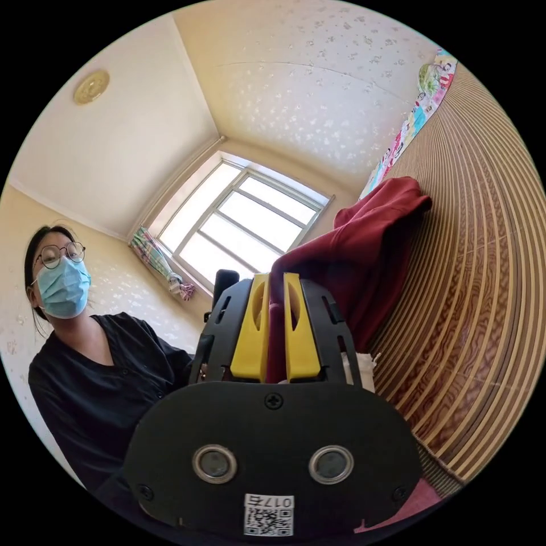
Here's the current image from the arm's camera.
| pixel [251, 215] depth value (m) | 3.00 |
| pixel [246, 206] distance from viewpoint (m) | 3.06 |
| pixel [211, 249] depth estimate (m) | 2.91 |
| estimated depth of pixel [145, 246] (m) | 2.58 |
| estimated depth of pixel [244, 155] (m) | 2.93 |
